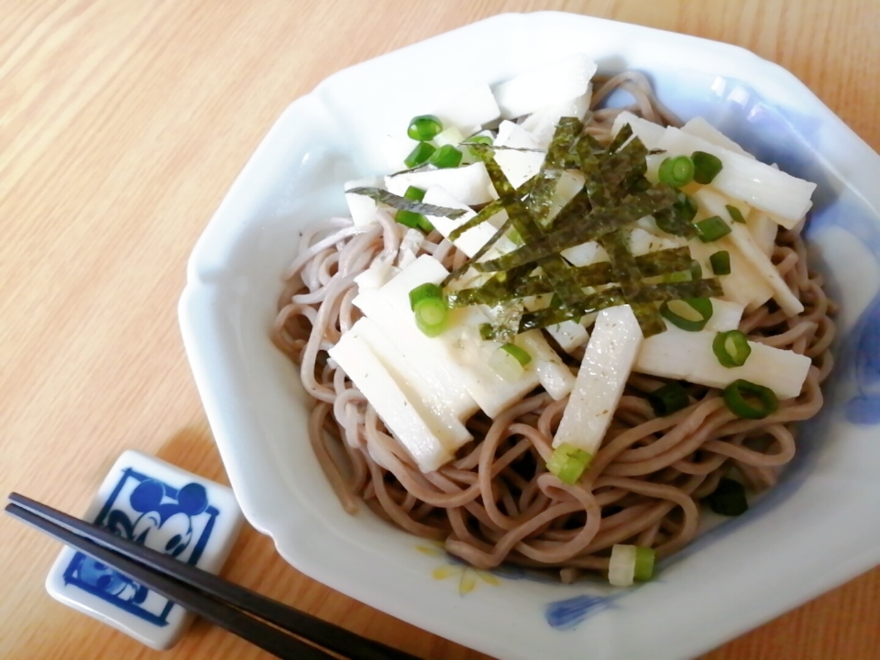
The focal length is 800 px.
Length of the chopped green onion at pixel (750, 399)?
About 1.6 cm
Quick check: width of the chopped green onion at pixel (750, 399)?
About 1.0 cm
check: width of the blue and white chopstick rest at pixel (155, 526) < 2.1 cm?
No
What is the distance between the camera and the chopped green onion at pixel (750, 399)?
About 22.8 cm
Quick one: depth of the blue and white chopstick rest at pixel (155, 526)?
About 24.5 cm
